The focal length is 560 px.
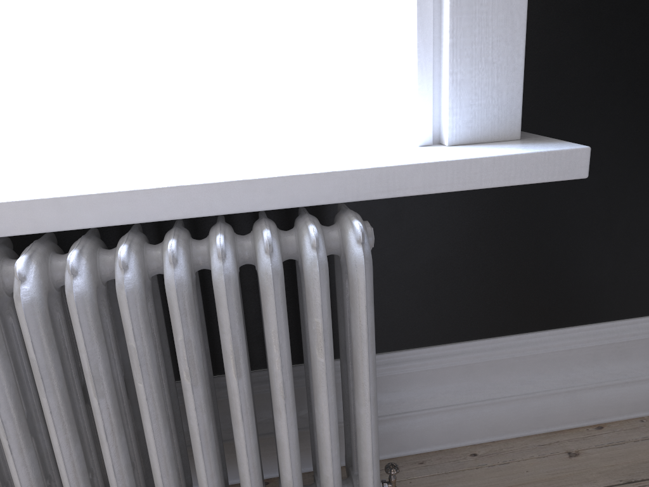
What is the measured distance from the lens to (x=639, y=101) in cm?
147

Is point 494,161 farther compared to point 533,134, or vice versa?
point 533,134

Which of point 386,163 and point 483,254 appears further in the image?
point 483,254

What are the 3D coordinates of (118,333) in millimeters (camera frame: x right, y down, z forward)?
(-449, 171, 1226)

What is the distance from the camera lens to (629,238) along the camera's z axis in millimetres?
1593

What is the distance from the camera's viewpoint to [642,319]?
1.68 metres

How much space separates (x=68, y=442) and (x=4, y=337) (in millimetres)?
237

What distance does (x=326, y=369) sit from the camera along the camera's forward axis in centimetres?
112

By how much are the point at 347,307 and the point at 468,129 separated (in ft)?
1.60

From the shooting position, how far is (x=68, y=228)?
1042 mm

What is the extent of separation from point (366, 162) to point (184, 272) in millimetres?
423

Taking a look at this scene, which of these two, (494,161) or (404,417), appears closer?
(494,161)

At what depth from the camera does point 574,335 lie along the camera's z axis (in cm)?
166

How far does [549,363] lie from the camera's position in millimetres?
1658

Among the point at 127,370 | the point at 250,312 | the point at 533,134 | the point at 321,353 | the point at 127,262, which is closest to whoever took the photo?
the point at 127,262

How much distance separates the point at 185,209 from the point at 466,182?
56 cm

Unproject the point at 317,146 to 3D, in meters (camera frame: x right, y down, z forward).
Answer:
(-0.02, -0.27, 1.40)

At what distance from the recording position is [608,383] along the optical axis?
5.60ft

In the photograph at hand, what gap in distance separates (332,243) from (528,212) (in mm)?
663

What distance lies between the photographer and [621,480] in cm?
151

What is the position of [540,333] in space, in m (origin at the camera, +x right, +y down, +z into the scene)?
(0.63, 0.23, 1.64)

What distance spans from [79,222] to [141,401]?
1.18 ft

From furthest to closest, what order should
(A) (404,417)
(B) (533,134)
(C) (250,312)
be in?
(A) (404,417) > (C) (250,312) > (B) (533,134)
